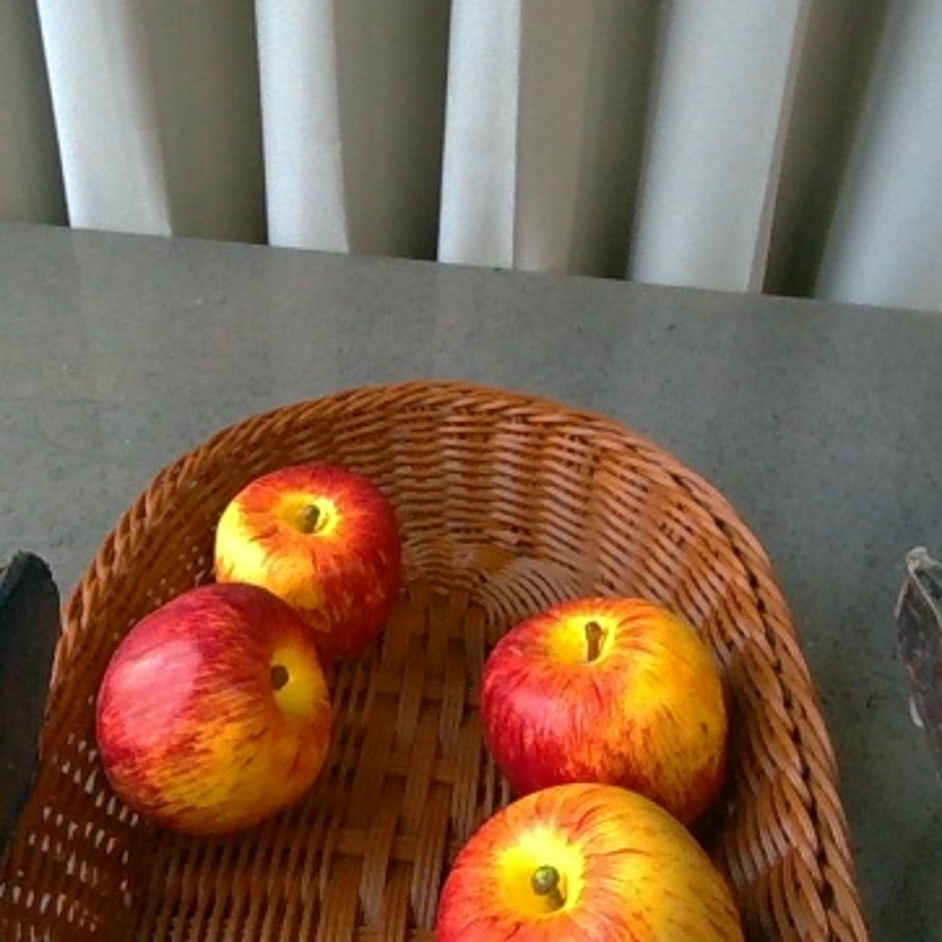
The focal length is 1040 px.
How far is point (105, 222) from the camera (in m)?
0.761
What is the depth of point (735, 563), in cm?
35.4
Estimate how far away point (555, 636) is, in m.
0.323
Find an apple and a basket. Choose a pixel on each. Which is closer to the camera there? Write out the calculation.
Apple: pixel (214, 690), depth ≈ 29.1 cm
Basket: pixel (534, 503), depth ≈ 44.2 cm
Depths: 29.1 < 44.2
Closer: apple
